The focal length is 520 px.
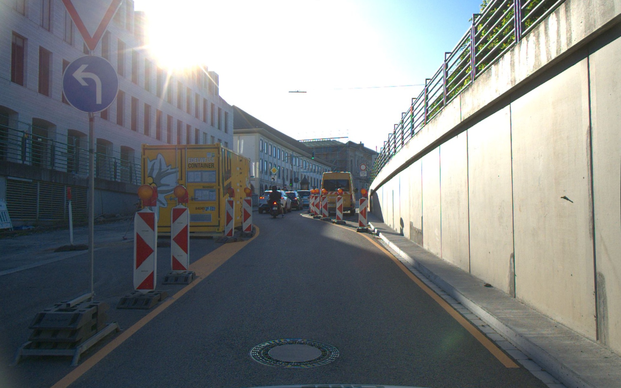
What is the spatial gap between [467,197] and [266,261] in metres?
4.50

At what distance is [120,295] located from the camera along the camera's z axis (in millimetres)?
7590

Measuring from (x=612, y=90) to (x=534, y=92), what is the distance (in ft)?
5.26

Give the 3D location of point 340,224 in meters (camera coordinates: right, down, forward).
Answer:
(1.14, 1.45, 23.49)

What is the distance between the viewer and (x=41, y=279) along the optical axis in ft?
28.9

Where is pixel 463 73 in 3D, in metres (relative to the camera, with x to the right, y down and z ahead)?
(2.70, -2.05, 9.55)

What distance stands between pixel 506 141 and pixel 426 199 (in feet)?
17.8

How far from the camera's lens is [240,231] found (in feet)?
61.9

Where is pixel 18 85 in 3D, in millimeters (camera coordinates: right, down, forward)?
(-16308, -5516, 28636)

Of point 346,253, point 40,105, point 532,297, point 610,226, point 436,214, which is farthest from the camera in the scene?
point 40,105

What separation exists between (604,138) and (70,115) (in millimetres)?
33752

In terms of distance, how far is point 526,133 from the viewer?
655 cm

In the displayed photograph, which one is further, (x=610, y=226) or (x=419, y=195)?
(x=419, y=195)

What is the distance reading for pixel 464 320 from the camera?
6.25m

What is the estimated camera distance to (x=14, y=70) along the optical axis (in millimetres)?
27968

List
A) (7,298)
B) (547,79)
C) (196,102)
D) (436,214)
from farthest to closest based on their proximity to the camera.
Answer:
(196,102) > (436,214) > (7,298) > (547,79)

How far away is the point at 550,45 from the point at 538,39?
326mm

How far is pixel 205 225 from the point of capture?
52.3ft

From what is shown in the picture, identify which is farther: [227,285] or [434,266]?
[434,266]

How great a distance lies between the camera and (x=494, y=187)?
305 inches

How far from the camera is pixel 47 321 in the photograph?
5.64 m

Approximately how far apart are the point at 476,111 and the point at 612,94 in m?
3.60

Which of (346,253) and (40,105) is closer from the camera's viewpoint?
(346,253)
